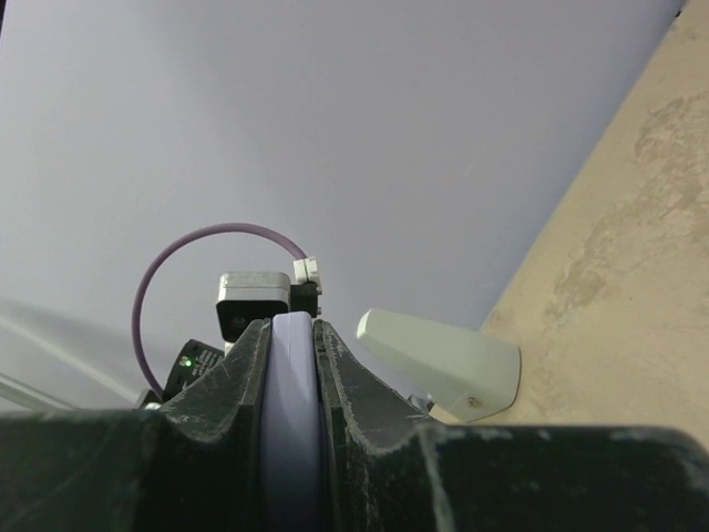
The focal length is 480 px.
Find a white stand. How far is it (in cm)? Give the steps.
Location: (456, 362)
Endpoints: (356, 337), (517, 392)
Apparent span = sqrt((517 - 356)^2 + (392 - 337)^2) = 170 px
Physical span ≈ 20.6 cm
Depth = focal length * physical span / apparent span = 480 * 20.6 / 170 = 58.2 cm
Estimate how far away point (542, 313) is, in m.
0.61
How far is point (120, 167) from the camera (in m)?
0.83
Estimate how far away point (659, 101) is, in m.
0.58
